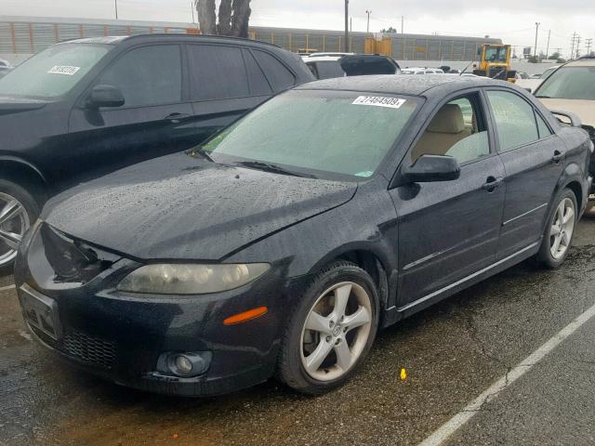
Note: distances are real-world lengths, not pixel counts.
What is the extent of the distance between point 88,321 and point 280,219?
37.8 inches

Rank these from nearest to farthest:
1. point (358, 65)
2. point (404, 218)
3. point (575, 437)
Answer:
point (575, 437) → point (404, 218) → point (358, 65)

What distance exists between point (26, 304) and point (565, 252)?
4143mm

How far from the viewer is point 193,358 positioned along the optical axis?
2.72 metres

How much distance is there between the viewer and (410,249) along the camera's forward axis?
138 inches

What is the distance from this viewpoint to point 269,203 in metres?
3.10

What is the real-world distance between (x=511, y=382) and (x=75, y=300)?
7.34 feet

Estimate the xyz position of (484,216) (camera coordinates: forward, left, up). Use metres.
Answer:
(4.05, -1.19, 0.04)

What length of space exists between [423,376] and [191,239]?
4.94 feet

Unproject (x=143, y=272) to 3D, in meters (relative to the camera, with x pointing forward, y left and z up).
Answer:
(2.73, 0.66, -0.21)

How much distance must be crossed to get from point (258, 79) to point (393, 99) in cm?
253

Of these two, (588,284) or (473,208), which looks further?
(588,284)

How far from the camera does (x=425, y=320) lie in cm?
421

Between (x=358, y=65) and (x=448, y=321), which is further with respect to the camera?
(x=358, y=65)

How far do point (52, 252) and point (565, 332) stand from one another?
3.09m

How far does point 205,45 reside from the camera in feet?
19.2

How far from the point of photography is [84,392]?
124 inches

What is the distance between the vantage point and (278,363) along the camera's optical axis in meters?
2.96

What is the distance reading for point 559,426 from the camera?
117 inches

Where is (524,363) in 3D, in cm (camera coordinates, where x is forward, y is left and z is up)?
(360, -128, -79)

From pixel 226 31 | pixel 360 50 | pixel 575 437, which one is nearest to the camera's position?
pixel 575 437

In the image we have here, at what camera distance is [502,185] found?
13.7ft
